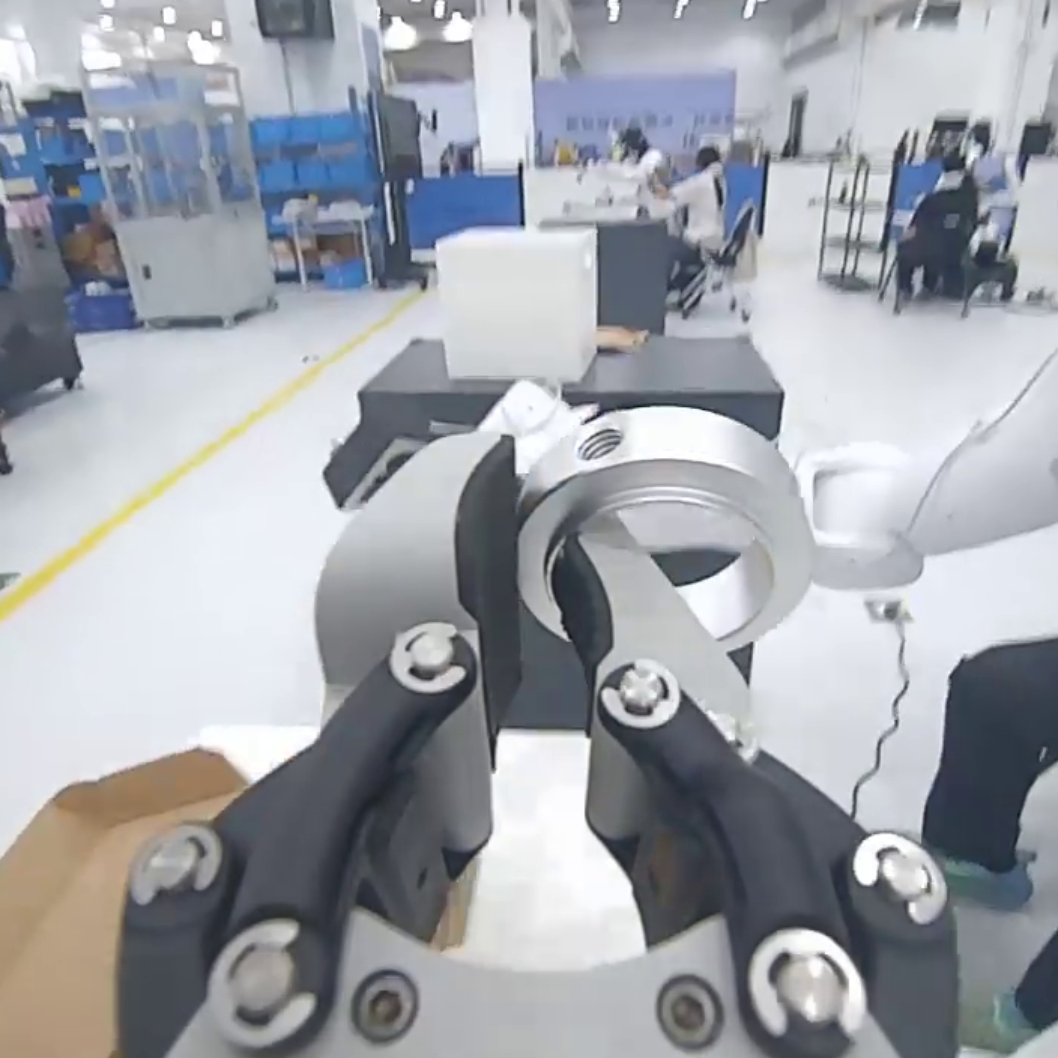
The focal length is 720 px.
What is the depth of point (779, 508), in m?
0.12
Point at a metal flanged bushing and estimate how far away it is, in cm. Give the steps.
Location: (690, 483)
Edges: (521, 515), (812, 537)
Span in the image = sqrt((812 - 521)^2 + (537 - 515)^2) = 292 px
True span ≈ 5.0 cm
Depth = focal length * true span / span in the image = 720 * 5.0 / 292 = 12.3 cm
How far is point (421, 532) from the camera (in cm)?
10.1
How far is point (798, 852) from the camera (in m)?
0.07
